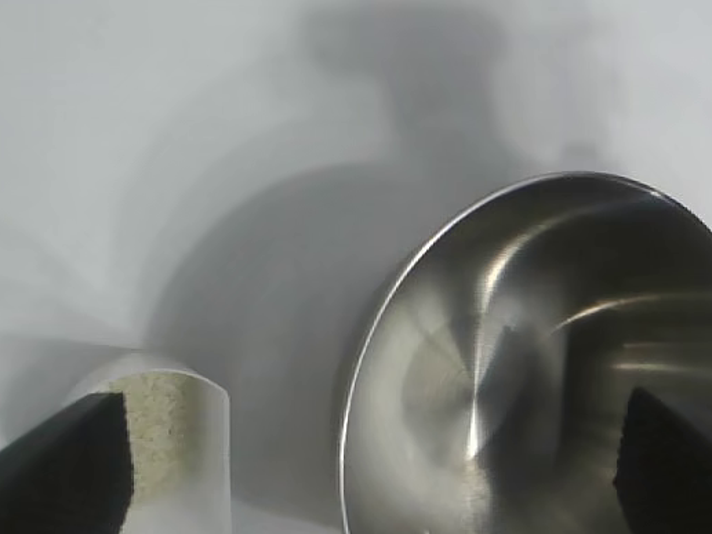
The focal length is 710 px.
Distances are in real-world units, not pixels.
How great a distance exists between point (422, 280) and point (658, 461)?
252 millimetres

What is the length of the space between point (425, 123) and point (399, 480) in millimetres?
181

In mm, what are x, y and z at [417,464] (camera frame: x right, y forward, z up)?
(31, 360, -100)

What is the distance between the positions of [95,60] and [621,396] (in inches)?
11.52

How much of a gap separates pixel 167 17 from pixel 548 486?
0.980 feet

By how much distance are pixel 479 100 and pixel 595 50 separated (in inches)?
3.30

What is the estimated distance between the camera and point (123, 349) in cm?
31.3

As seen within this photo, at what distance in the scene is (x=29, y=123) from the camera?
0.987 feet

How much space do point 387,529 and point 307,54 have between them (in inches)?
9.03

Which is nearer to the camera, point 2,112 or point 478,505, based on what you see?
point 2,112

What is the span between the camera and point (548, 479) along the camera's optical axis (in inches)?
14.89

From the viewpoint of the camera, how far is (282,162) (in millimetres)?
338

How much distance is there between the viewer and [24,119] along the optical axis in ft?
0.984

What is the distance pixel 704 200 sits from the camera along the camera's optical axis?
0.432m

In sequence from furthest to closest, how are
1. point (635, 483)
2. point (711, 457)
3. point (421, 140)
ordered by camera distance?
point (421, 140), point (635, 483), point (711, 457)

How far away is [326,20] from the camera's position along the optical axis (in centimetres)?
34.7

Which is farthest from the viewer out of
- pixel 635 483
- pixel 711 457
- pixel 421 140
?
pixel 421 140

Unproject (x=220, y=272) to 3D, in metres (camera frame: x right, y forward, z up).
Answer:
(-0.062, 0.328, -0.003)

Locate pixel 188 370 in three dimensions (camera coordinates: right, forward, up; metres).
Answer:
(-0.072, 0.311, -0.045)

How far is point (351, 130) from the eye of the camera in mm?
350

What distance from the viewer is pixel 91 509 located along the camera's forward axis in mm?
110

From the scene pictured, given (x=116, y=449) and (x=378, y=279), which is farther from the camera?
(x=378, y=279)

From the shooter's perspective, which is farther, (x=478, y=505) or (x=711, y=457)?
(x=478, y=505)
